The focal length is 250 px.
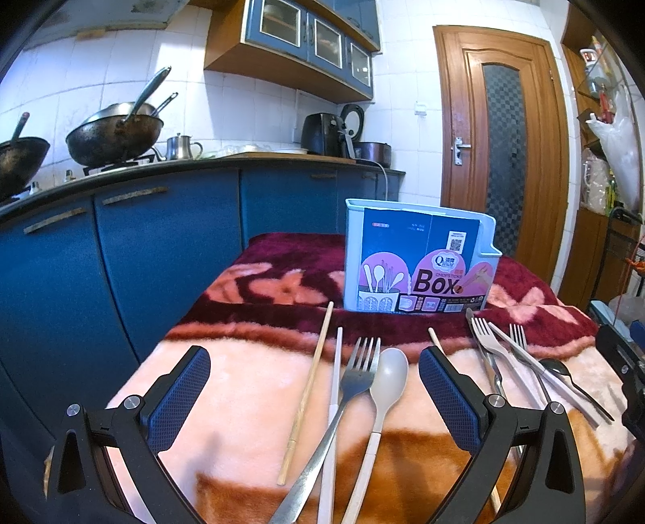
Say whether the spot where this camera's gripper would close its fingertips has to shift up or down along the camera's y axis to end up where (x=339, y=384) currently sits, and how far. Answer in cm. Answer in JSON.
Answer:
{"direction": "down", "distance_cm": 4.4}

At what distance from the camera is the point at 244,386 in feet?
0.546

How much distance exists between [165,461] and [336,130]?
137.0 cm

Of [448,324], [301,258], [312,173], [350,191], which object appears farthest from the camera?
[350,191]

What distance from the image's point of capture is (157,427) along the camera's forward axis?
0.182 feet

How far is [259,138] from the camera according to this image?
3.801 ft

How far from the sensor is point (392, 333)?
0.740 feet

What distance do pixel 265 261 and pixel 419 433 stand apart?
0.338 metres

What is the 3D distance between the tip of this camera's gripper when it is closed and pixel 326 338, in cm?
9.0

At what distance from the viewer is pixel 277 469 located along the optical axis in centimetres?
10.7

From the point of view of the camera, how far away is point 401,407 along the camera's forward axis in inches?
5.76

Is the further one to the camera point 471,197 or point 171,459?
point 471,197

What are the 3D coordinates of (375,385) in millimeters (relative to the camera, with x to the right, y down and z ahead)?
(42, 78, 163)

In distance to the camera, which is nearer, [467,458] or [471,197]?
[467,458]

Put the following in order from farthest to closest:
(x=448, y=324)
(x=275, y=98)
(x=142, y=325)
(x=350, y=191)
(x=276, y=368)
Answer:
1. (x=275, y=98)
2. (x=350, y=191)
3. (x=142, y=325)
4. (x=448, y=324)
5. (x=276, y=368)

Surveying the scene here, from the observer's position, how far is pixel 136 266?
44.0 centimetres

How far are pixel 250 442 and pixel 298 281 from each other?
0.236 m

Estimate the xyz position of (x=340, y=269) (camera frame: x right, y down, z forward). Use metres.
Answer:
(0.036, -0.010, 0.377)

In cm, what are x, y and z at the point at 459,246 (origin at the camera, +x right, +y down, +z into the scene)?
(14.3, -3.0, 22.1)

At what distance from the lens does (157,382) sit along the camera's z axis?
72mm

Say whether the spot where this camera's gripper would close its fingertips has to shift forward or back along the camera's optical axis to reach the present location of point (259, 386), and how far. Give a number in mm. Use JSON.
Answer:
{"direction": "forward", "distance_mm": 37}

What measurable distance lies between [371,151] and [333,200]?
632mm

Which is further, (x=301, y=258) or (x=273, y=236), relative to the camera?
(x=273, y=236)

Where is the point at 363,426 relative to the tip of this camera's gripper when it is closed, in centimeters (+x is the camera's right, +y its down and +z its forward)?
(3.0, 6.0, 0.5)

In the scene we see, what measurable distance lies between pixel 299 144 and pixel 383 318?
143.8cm

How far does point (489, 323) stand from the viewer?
0.708ft

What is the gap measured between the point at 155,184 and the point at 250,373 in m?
0.471
